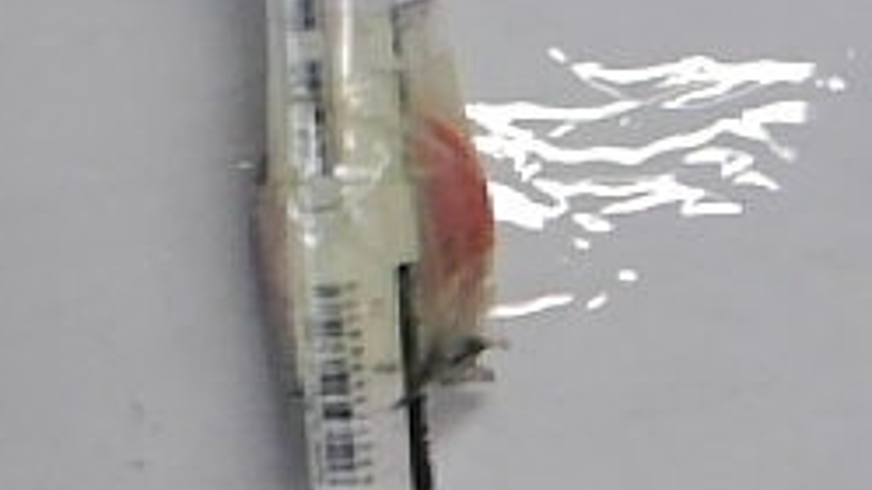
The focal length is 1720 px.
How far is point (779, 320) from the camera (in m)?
0.240
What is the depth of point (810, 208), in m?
0.240
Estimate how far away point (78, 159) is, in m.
0.216
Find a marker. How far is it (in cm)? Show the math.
Pixel: (337, 197)
Edge pixels: (265, 176), (405, 164)
Size in pixels = sqrt((405 - 265)^2 + (176 - 164)^2) = 141 px
Physical size: about 1.7 cm
Depth = focal length * physical size / size in pixels = 1720 * 1.7 / 141 = 20.7 cm
